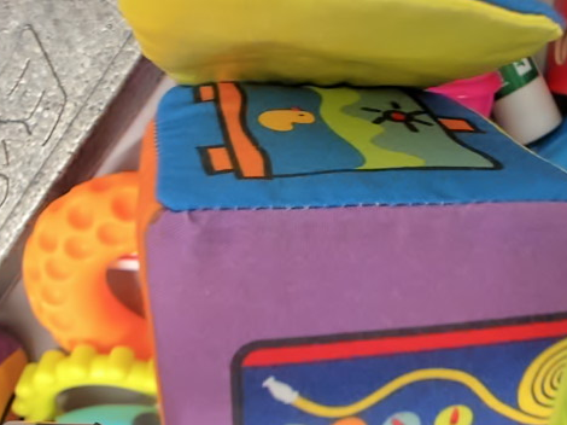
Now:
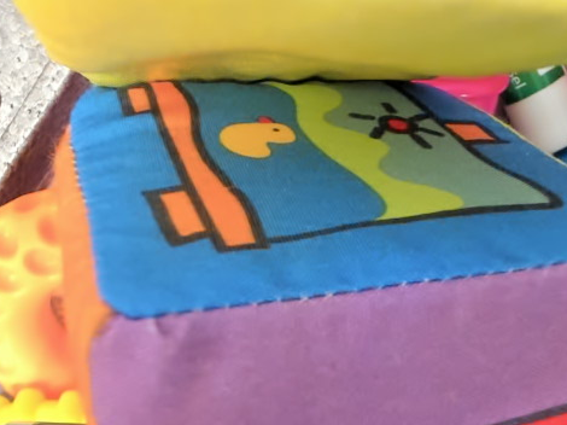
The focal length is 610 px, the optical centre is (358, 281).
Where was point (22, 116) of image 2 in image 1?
[84, 113]
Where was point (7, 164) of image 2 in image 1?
[71, 153]
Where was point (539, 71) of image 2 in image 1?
[519, 73]
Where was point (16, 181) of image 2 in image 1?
[76, 168]
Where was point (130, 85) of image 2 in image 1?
[203, 83]
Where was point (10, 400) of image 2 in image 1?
[66, 354]
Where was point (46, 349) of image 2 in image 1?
[99, 310]
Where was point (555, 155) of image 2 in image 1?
[526, 144]
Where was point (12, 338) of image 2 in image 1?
[73, 299]
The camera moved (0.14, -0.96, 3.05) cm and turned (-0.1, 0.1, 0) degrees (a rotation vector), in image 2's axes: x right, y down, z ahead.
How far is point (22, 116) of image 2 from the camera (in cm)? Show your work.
In image 1: (84, 113)
Lens distortion: small
Corrected for the turn = (84, 113) rotated by (0.1, -0.1, 0) degrees = (83, 112)
Parallax in x = 83 - 22 = 61 px
Pixels from centre = 83 - 358 = -275 px
Depth = (focal length · move right - pixels from centre · move ahead) / parallax = (610 · 0.14 - (-275) · 3.05) / 61 = (85.4 - (-838.75)) / 61 = 924.15 / 61 = 15.2 cm
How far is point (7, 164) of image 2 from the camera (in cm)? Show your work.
In image 1: (71, 153)
Lens distortion: small
Corrected for the turn = (71, 153) rotated by (0.1, -0.1, 0) degrees = (70, 152)
Parallax in x = 70 - 7 = 63 px
Pixels from centre = 70 - 358 = -288 px
Depth = (focal length · move right - pixels from centre · move ahead) / parallax = (610 · 0.14 - (-288) · 3.05) / 63 = (85.4 - (-878.4)) / 63 = 963.8 / 63 = 15.3 cm
